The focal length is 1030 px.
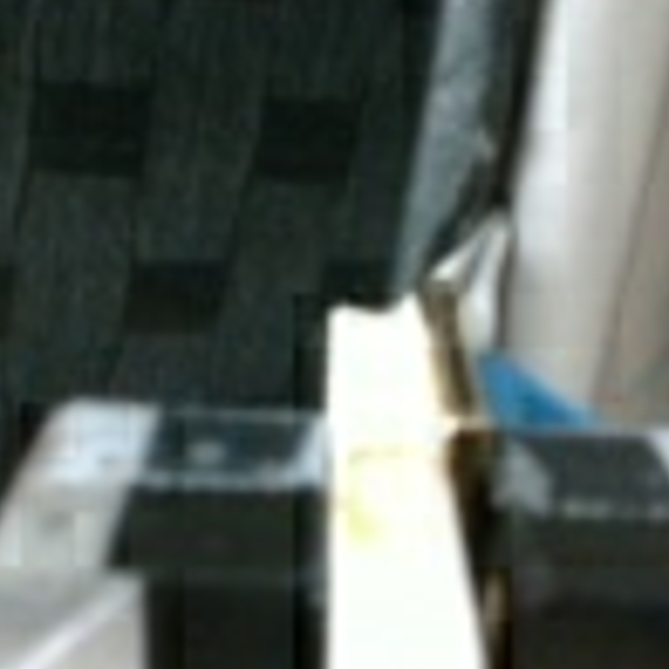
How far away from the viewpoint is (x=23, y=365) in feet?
1.159

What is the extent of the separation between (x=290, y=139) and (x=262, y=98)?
0.059 ft

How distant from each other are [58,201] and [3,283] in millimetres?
33

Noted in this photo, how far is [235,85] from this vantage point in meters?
0.330

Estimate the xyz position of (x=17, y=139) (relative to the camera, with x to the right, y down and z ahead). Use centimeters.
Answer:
(-9.4, -5.8, 31.2)

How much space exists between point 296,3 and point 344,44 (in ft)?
0.072

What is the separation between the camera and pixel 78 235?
0.336m

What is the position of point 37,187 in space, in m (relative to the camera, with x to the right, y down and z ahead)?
(-0.091, -0.045, 0.322)

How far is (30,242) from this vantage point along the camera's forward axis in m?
0.331

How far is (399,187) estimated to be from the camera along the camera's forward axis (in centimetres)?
37.6

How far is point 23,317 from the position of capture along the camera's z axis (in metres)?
0.344

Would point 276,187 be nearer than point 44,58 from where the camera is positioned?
No

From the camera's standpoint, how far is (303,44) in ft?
1.091

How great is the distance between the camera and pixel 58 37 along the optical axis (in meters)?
0.302

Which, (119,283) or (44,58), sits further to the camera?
(119,283)

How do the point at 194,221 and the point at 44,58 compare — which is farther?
the point at 194,221

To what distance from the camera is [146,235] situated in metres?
0.346

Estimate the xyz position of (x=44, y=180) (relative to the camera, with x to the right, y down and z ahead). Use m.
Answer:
(-0.089, -0.047, 0.322)

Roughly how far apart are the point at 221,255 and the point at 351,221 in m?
0.050

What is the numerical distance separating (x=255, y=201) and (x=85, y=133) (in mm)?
63
